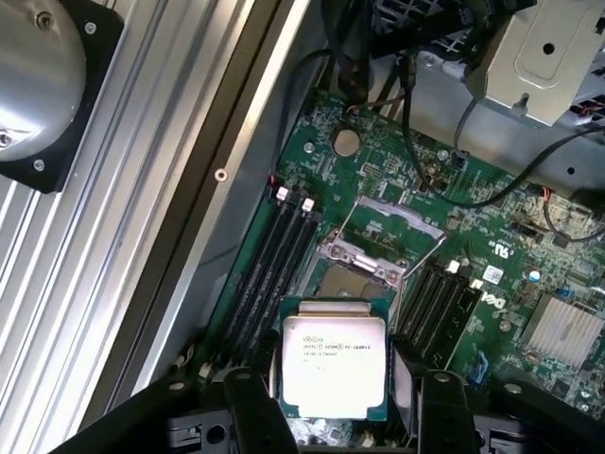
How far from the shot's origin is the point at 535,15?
19.3 cm

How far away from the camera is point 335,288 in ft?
0.943

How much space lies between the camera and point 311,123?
11.14 inches

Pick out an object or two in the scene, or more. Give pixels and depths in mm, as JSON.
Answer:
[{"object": "cpu", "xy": [334, 367], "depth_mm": 139}, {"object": "green motherboard", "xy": [378, 156], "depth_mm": 283}]

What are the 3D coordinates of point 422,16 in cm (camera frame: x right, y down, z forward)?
(8.0, -14.4, 24.7)

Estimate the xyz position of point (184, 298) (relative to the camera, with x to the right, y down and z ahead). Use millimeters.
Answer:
(-45, 26, 143)

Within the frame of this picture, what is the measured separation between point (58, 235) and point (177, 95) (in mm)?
161

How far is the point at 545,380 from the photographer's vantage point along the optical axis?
289 millimetres

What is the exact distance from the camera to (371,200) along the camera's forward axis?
0.233m

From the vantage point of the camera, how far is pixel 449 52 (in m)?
0.270

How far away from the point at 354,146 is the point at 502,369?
7.93 inches

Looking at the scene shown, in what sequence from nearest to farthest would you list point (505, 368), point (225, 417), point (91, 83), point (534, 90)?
point (225, 417) → point (534, 90) → point (505, 368) → point (91, 83)

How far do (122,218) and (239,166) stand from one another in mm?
223

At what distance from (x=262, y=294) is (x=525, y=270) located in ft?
0.667

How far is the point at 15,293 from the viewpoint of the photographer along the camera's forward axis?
1.078ft

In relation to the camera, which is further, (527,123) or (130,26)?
(130,26)

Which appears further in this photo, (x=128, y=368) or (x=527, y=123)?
(x=527, y=123)

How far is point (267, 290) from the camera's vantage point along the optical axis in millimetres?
287
